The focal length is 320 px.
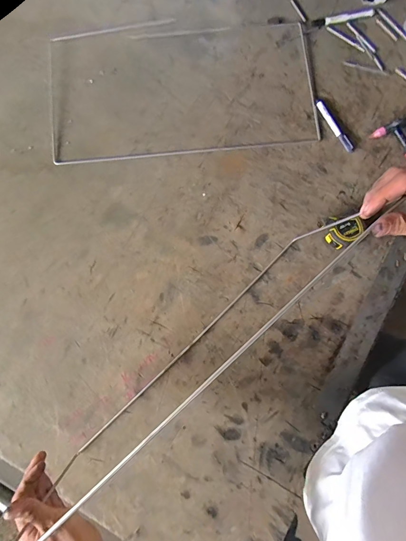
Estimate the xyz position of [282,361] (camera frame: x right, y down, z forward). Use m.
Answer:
(0.145, 0.166, 0.596)

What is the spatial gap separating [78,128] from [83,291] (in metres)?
0.350

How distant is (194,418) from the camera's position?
1.884ft

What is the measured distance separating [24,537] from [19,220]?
20.33 inches

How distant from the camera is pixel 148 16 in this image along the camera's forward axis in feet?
2.357

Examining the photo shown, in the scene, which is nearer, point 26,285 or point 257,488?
point 257,488

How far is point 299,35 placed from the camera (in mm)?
721

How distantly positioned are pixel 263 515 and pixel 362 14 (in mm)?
1037

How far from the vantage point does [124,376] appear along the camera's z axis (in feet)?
1.938

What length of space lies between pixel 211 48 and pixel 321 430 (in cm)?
80.9

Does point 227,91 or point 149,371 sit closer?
point 149,371

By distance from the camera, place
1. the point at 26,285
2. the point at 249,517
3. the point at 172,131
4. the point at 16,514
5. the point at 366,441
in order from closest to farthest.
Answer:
1. the point at 16,514
2. the point at 366,441
3. the point at 249,517
4. the point at 26,285
5. the point at 172,131

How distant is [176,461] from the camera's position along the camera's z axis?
0.562 metres

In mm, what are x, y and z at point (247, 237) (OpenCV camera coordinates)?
(88, -64, 639)

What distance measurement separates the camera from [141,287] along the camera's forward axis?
62.1 cm

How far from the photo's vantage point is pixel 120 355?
0.596m

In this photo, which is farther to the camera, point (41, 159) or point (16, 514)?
point (41, 159)

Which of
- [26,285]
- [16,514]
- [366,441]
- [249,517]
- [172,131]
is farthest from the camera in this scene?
[172,131]

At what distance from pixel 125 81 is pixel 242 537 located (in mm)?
906

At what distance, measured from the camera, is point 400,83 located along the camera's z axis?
27.81 inches

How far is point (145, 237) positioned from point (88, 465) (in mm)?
419

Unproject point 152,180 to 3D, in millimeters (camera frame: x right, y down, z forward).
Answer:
(-103, -183, 660)

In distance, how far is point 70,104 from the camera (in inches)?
27.41
